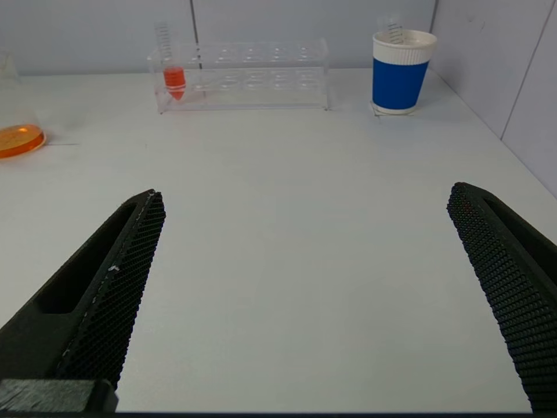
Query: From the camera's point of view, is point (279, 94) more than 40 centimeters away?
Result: Yes.
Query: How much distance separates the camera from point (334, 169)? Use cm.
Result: 40.4 centimeters.
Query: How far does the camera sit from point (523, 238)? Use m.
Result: 0.097 meters.
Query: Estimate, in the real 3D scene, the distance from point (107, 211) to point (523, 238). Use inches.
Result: 13.6 inches.
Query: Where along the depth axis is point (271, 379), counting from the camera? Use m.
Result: 0.223 meters.
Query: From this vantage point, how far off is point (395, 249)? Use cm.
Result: 30.8 centimeters.
